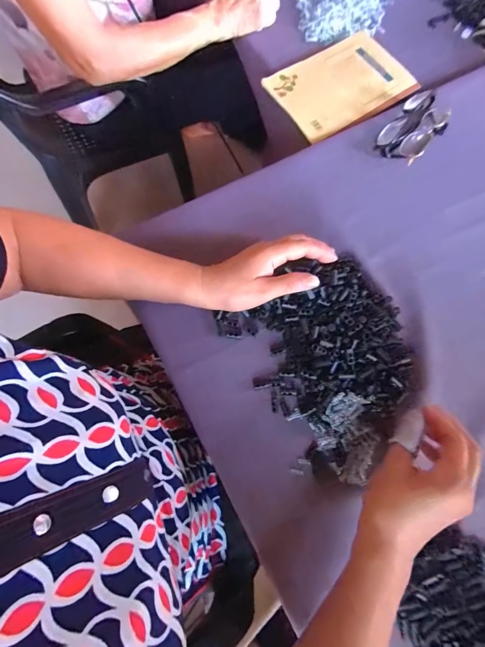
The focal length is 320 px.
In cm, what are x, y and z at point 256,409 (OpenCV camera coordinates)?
(1.7, 9.9, 36.4)

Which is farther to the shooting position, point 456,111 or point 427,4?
point 427,4

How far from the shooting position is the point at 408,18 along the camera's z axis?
57.5 centimetres

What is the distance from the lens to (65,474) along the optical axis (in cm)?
20.6

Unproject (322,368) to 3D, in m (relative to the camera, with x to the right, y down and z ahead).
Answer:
(0.091, 0.051, 0.360)

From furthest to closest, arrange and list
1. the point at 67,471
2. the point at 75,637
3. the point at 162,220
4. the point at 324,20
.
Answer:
the point at 324,20, the point at 162,220, the point at 67,471, the point at 75,637

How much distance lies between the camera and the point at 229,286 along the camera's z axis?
0.330 m

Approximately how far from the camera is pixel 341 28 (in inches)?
21.74

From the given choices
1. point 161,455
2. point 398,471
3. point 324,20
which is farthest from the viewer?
point 324,20

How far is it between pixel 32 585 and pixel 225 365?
0.798 ft

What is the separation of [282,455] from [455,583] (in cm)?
20.9

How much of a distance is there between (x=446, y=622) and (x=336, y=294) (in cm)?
34.8

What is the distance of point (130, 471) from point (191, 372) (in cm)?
14.7

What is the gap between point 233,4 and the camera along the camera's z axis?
51.3 centimetres

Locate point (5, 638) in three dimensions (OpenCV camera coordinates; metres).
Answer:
(-0.113, 0.150, 0.152)

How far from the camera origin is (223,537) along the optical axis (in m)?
0.410

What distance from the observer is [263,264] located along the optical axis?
0.327 metres

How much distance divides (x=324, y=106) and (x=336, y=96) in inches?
1.13

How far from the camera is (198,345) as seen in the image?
0.381 metres

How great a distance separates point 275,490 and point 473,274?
38.2cm

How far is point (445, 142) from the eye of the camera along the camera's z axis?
46.9cm

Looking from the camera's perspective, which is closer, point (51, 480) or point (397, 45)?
point (51, 480)

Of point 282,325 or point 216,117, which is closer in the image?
point 282,325
